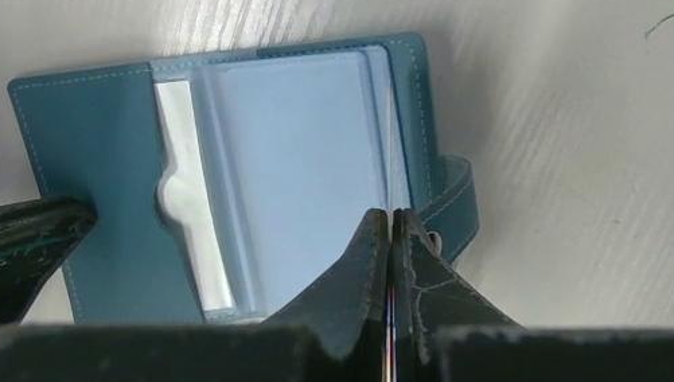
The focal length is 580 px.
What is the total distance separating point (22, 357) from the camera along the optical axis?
0.04m

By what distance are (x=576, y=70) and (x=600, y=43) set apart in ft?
0.04

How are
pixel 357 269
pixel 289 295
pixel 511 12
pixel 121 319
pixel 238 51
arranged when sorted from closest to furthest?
pixel 357 269, pixel 511 12, pixel 238 51, pixel 289 295, pixel 121 319

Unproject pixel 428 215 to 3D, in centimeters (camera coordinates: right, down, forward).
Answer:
(3.0, 0.8, 18.8)

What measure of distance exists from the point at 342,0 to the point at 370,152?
2.08 inches

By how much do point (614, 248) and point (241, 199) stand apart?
5.44 inches

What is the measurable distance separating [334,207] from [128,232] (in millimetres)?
83

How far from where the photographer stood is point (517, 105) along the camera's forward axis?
0.20 m

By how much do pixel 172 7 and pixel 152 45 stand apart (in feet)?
0.05

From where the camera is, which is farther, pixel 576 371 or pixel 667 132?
pixel 667 132

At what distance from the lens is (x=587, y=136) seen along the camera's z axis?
19.5cm

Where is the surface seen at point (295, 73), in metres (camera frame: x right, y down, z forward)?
(-0.014, -0.041, 0.201)

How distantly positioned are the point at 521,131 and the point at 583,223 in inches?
1.65

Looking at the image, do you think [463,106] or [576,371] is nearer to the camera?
[576,371]

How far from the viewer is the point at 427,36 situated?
194 mm

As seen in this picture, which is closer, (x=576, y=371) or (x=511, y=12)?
(x=576, y=371)

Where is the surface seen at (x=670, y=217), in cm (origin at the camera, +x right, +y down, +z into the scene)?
(12.0, 1.0, 19.8)

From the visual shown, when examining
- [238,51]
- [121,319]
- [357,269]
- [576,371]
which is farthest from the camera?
[121,319]

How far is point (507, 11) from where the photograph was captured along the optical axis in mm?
186

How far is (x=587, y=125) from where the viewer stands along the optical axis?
193 mm

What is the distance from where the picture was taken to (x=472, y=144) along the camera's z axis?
20.3 cm

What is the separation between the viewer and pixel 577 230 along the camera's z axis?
206 mm

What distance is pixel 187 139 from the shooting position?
218 mm
